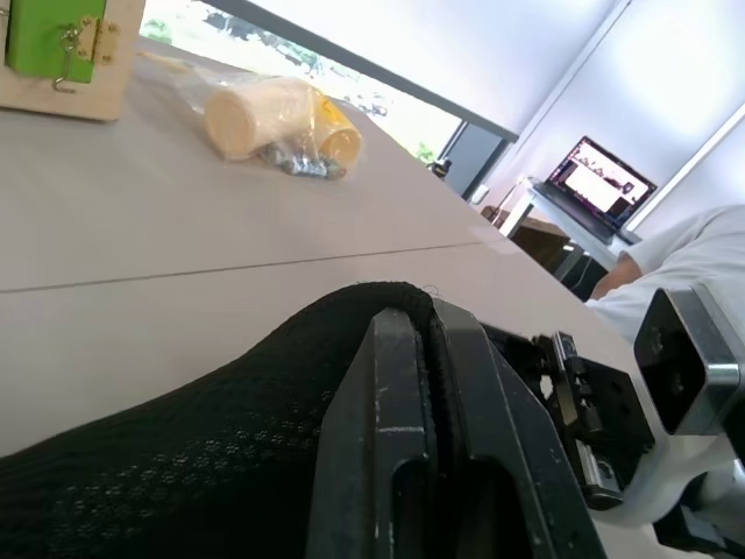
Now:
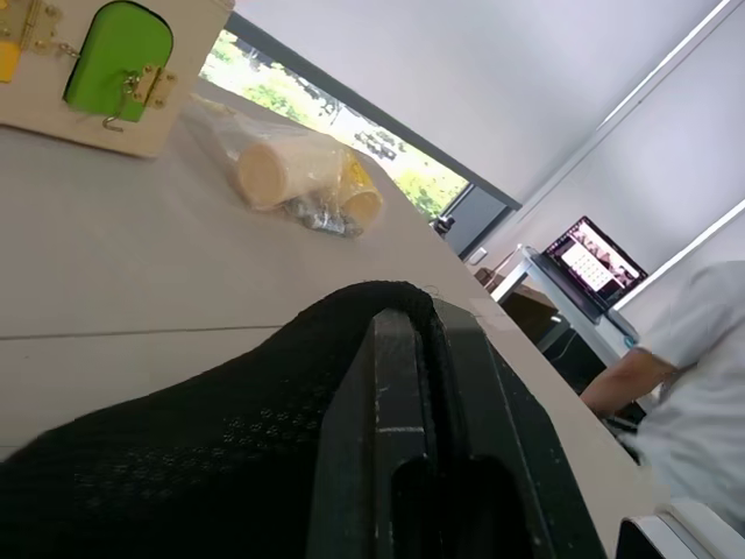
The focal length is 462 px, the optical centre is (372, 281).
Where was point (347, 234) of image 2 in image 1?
[330, 176]
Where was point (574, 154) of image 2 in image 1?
[566, 73]
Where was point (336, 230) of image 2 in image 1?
[318, 172]
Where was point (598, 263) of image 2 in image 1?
[605, 183]
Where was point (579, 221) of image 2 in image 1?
[579, 143]
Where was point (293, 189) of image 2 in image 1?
[265, 133]
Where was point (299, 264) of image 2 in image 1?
[282, 209]
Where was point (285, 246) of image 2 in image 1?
[266, 193]
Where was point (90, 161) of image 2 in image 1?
[49, 128]
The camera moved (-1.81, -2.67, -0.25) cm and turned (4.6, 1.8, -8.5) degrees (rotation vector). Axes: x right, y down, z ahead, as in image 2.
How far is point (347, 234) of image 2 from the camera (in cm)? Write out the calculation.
Match in image 1: (330, 176)
Lens distortion: small
With the camera's turn undone = (330, 176) rotated by (-4.6, -1.8, 8.5) degrees = (329, 208)
Shift in y = 208 - 234 = -26 px
Pixels from centre = 208 - 281 = -73 px
Depth = (focal length * move down - pixels from centre * move ahead) / shift = (462 * (-2.67) - (-73) * (-0.25)) / (-26) = (-1233.54 - 18.25) / (-26) = -1251.79 / (-26) = 48.1 cm
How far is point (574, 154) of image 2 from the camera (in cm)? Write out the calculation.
Match in image 1: (566, 73)
Lens distortion: small
With the camera's turn undone = (566, 73) rotated by (-4.6, -1.8, 8.5) degrees = (568, 147)
Shift in y = 147 - 154 = -7 px, too small to triangulate
Depth ≈ 147.6 cm
